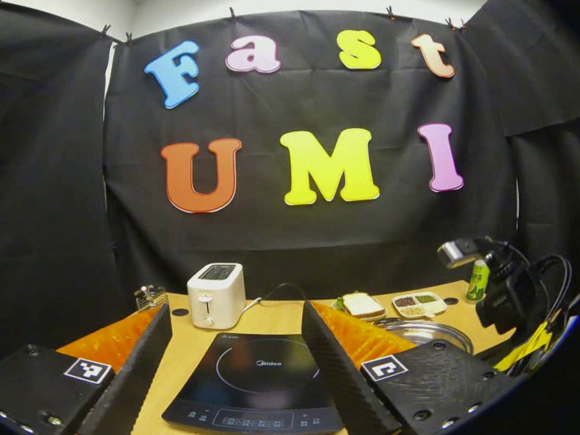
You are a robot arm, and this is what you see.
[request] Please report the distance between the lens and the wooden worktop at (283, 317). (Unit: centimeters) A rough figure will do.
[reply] 70 cm
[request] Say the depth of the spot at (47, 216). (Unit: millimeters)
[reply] 556 mm
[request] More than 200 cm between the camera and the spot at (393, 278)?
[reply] No
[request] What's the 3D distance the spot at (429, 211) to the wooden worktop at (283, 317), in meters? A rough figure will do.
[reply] 0.66 m
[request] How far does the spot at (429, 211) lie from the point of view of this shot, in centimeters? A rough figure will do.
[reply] 87 cm
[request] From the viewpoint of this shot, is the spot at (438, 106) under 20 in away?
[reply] No
